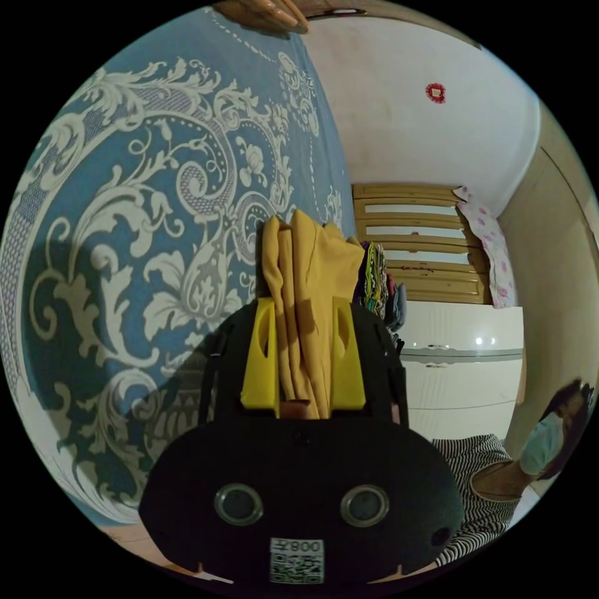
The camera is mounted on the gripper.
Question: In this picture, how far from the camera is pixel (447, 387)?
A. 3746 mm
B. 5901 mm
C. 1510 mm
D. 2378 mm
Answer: C

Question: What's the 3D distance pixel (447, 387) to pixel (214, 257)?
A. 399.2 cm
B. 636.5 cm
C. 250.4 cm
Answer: C

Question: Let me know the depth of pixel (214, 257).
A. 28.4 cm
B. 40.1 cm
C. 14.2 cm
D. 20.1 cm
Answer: C

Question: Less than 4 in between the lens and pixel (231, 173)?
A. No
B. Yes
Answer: A

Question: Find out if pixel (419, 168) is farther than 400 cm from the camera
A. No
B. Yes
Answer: A

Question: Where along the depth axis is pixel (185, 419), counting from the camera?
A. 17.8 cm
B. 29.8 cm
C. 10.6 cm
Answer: C

